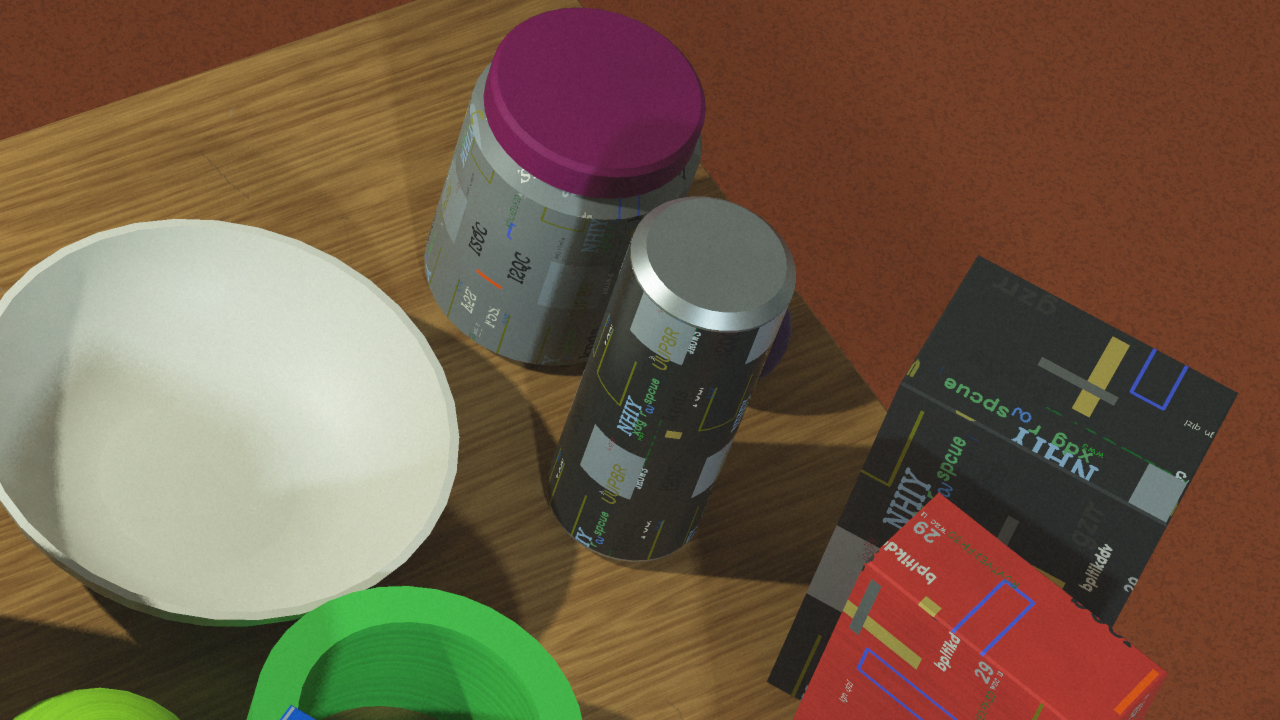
By my estimate, the jar at x=560, y=179 is 1.53 m from the camera.
Seen from the camera, the bowl at x=218, y=422 lies at a depth of 1.56 m.
By my estimate, the can at x=669, y=377 is 1.49 m from the camera.
The scene depth at the box at x=1023, y=451 is 1.42 m.
The vector from the bowl at x=218, y=422 to the jar at x=560, y=179 has a length of 0.14 m.
Pixel x=1003, y=435 is at a depth of 1.42 m.
